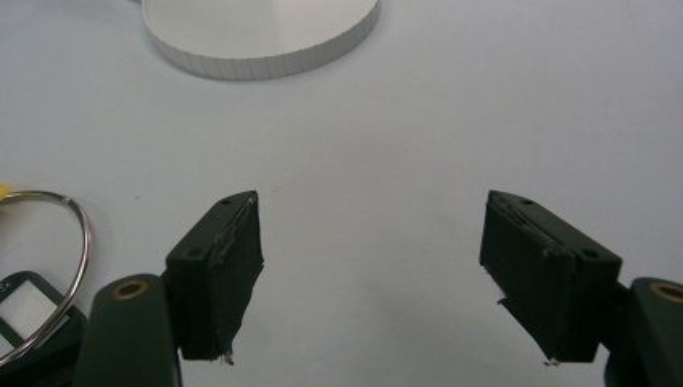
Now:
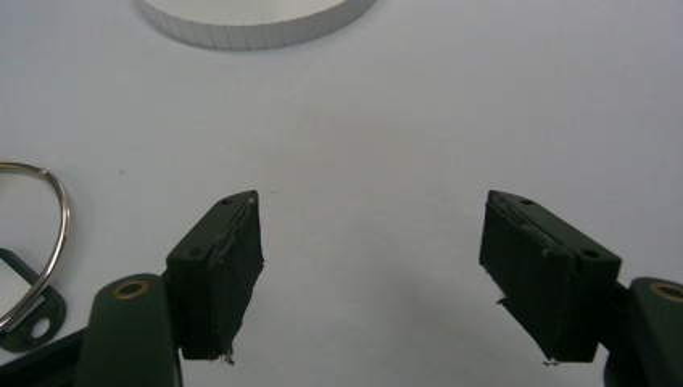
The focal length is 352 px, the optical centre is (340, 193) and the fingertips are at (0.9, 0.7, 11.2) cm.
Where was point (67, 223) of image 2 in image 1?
[89, 246]
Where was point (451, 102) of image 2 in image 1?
[448, 120]
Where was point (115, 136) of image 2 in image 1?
[131, 164]
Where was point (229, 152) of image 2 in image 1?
[236, 176]
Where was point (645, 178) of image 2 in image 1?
[641, 187]
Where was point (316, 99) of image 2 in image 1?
[318, 124]
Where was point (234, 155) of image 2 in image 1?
[241, 179]
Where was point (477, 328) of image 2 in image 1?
[473, 339]
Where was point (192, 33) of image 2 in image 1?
[201, 66]
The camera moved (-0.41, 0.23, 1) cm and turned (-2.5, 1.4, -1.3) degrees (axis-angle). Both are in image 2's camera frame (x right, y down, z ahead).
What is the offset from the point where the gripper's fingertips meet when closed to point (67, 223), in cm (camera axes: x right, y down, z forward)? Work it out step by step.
Match in image 1: (89, 246)
Lens distortion: small
Without the rotation = (89, 246) rotated by (2.5, -1.4, 1.3) degrees = (76, 225)
Disparity in x = 76 − 67 = 9 px, too small to triangulate
Depth ≈ 14.3 cm
Right of the camera = (x − centre x) × depth / focal length = (67 − 340) × 14.3 / 352 = -11.1 cm
Down from the camera = (y − centre y) × depth / focal length = (223 − 193) × 14.3 / 352 = 1.2 cm
Offset = (right, down, depth) − fingertips = (-11.1, 1.2, 14.3) − (0.9, 0.7, 11.2) = (-12.0, 0.5, 3.1) cm
Between the fingers? no
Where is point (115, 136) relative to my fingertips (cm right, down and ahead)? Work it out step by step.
Match in image 1: (131, 164)
Lens distortion: small
Without the rotation = (131, 164) rotated by (2.5, -1.4, 1.3) degrees = (119, 143)
Disparity in y = 143 − 136 = 7 px, too small to triangulate
Depth ≈ 17.0 cm
Right of the camera = (x − centre x) × depth / focal length = (115 − 340) × 17.0 / 352 = -10.9 cm
Down from the camera = (y − centre y) × depth / focal length = (136 − 193) × 17.0 / 352 = -2.8 cm
Offset = (right, down, depth) − fingertips = (-10.9, -2.8, 17.0) − (0.9, 0.7, 11.2) = (-11.8, -3.5, 5.8) cm
Between the fingers? no
